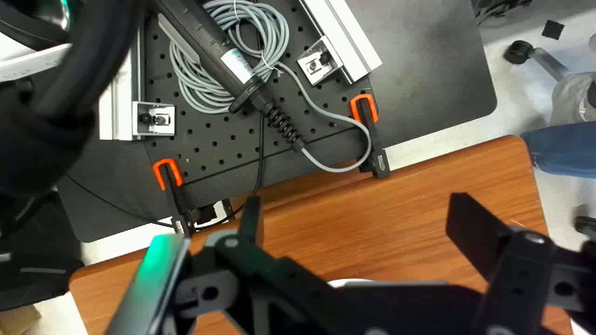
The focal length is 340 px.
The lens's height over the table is 16.2 inches.
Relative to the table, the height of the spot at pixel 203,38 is 0.9 inches.
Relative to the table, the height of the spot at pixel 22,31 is 0.8 inches.
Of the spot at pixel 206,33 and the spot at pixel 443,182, the spot at pixel 206,33 is higher.
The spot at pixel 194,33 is 0.9 inches above the table.
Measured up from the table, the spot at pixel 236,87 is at 0.6 inches.
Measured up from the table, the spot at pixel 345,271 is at 0.0 inches.
